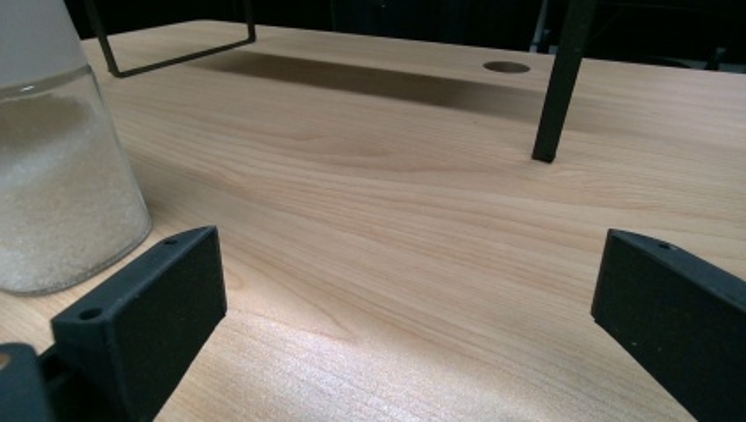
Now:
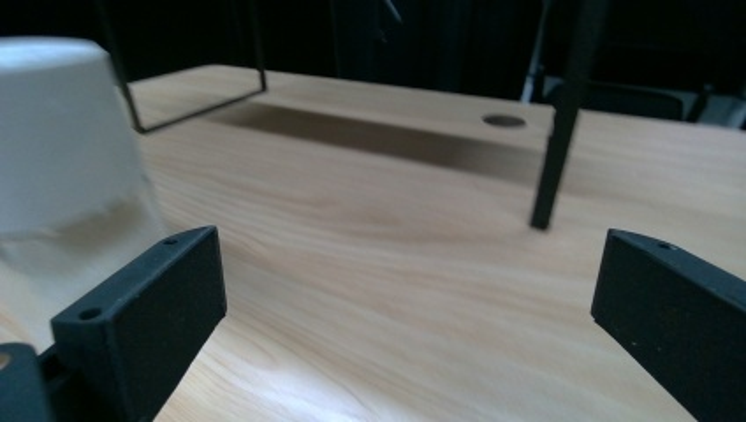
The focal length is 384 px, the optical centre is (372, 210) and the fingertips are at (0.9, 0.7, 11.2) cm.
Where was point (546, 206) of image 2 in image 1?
[550, 142]
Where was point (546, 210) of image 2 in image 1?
[550, 144]
